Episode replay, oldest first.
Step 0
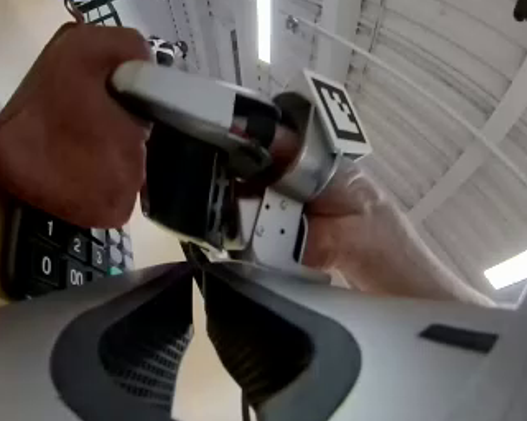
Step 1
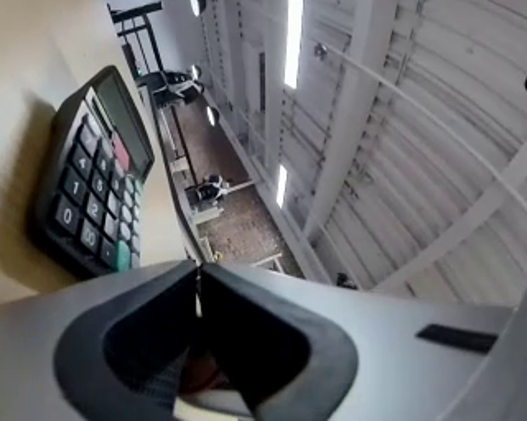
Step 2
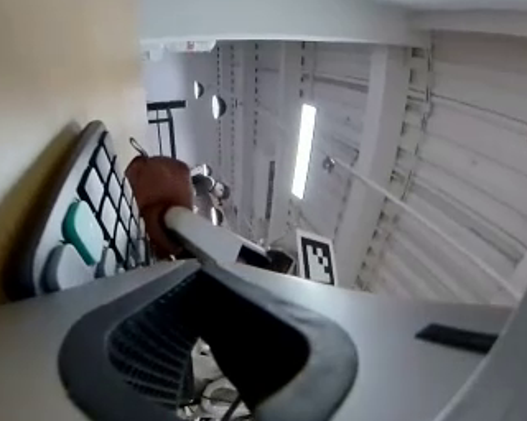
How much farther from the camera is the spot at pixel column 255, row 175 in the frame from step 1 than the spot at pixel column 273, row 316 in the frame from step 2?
4.607 meters
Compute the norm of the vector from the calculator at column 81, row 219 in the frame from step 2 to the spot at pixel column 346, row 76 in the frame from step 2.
3.276 meters
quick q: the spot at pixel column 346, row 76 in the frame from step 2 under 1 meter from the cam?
No
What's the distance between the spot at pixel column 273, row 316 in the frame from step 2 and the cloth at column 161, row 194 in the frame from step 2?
0.165 meters
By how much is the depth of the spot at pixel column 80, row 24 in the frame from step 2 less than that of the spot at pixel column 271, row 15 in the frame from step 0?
2.083 meters
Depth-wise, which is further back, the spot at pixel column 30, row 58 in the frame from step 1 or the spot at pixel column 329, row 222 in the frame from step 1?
The spot at pixel column 329, row 222 in the frame from step 1
